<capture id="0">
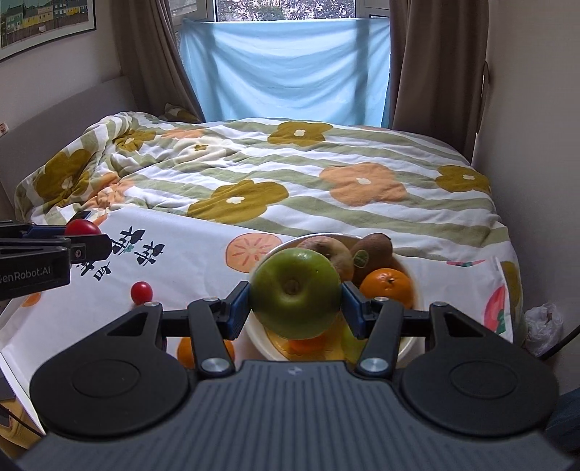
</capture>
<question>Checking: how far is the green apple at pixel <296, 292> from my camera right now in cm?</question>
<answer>12</answer>
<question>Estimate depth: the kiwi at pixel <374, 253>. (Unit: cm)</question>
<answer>30</answer>
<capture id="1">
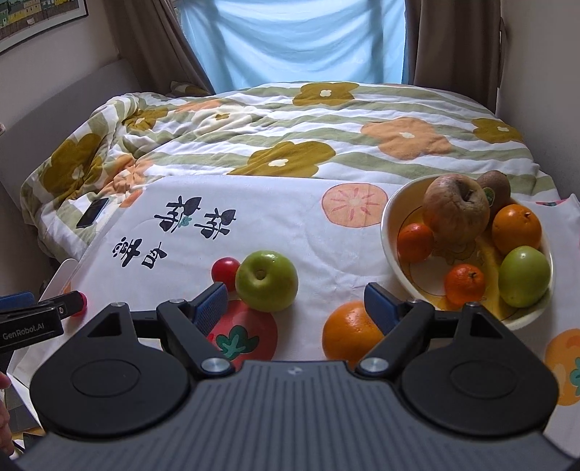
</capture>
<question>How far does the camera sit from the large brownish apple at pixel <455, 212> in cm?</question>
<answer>21</answer>
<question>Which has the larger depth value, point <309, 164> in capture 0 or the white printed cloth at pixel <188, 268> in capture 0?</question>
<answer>point <309, 164> in capture 0</answer>
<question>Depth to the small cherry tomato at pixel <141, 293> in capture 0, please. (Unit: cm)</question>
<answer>30</answer>
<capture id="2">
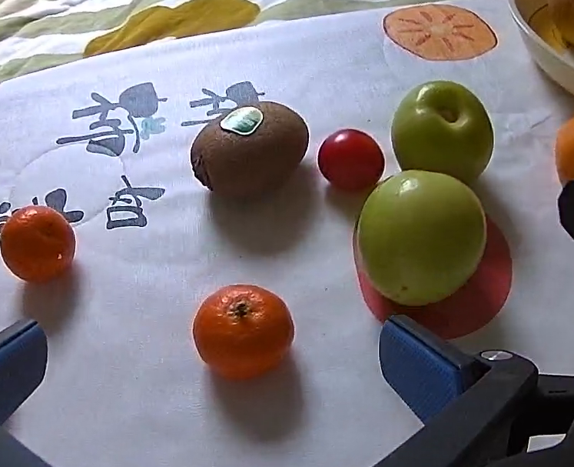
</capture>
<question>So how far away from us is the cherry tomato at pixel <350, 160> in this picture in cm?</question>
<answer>28</answer>
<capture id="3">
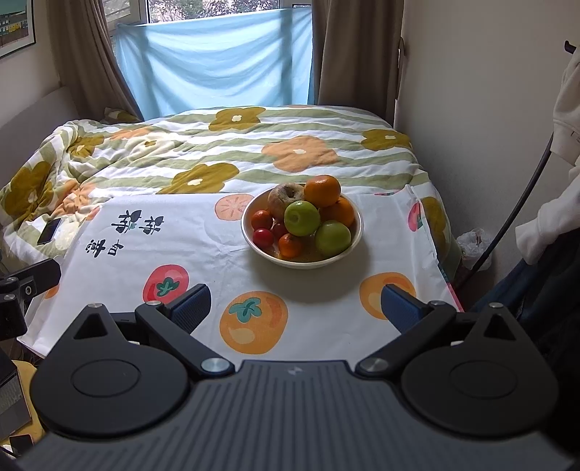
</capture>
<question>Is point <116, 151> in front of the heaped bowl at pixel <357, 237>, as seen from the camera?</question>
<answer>No.</answer>
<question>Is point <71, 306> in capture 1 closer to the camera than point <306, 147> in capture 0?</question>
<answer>Yes.</answer>
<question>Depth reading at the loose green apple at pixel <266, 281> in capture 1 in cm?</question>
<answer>20</answer>
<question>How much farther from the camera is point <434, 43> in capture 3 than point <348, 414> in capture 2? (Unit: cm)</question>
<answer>68</answer>
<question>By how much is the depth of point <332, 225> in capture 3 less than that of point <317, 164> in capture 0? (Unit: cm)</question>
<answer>56</answer>
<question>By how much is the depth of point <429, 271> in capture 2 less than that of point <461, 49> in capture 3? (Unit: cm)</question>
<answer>52</answer>
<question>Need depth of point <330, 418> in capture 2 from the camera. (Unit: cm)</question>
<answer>21</answer>
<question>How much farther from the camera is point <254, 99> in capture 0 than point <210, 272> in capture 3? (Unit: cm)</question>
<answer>113</answer>
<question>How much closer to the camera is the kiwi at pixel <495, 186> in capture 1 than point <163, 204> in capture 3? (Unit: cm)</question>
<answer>29</answer>
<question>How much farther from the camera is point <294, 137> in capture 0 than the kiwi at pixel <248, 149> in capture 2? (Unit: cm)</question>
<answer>88</answer>
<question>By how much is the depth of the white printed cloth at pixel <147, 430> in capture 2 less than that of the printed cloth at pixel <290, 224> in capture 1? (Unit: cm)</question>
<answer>9</answer>
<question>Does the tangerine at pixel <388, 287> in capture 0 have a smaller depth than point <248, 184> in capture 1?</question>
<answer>Yes.</answer>
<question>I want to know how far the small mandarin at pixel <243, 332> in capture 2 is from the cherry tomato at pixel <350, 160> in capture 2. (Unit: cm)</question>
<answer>11</answer>
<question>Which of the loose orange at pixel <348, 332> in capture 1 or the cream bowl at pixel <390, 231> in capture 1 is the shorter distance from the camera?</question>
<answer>loose orange</answer>
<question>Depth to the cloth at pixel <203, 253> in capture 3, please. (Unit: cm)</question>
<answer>42</answer>
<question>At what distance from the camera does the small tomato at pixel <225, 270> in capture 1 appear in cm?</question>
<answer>24</answer>
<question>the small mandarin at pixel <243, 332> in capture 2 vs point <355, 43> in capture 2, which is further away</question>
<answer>point <355, 43> in capture 2</answer>
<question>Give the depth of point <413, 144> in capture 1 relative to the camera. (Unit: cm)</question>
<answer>72</answer>
